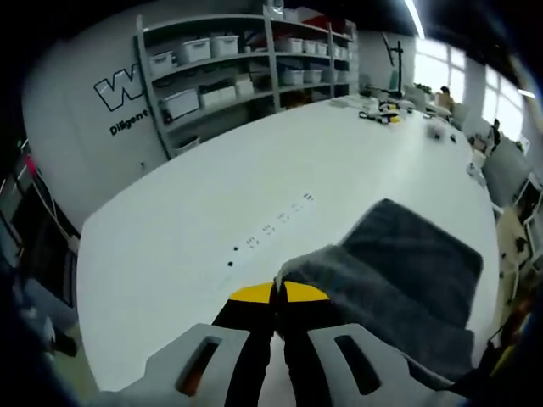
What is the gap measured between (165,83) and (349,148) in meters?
2.276

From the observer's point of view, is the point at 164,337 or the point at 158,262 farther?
the point at 158,262

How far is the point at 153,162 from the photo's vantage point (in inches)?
76.27

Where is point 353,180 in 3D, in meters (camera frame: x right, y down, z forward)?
(0.212, -0.062, 0.452)

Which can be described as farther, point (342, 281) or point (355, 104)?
point (355, 104)

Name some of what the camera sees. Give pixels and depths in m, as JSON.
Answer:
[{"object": "grey towel", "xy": [407, 271], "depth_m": 0.238}, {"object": "white table", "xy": [221, 196], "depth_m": 0.455}]

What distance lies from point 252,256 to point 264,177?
245mm

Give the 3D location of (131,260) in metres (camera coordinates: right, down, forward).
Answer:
(-0.348, 0.140, 0.315)

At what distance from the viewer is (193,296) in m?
0.261

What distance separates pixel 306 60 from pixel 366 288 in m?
4.010

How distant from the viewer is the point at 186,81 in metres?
1.724

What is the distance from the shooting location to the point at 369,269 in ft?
0.852

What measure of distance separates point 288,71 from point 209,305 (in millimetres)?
3091

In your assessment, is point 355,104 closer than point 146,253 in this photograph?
No

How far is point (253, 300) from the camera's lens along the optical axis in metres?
0.084

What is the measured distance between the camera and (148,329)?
20.2 centimetres

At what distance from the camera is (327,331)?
5.9cm

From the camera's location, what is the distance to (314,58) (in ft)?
9.070
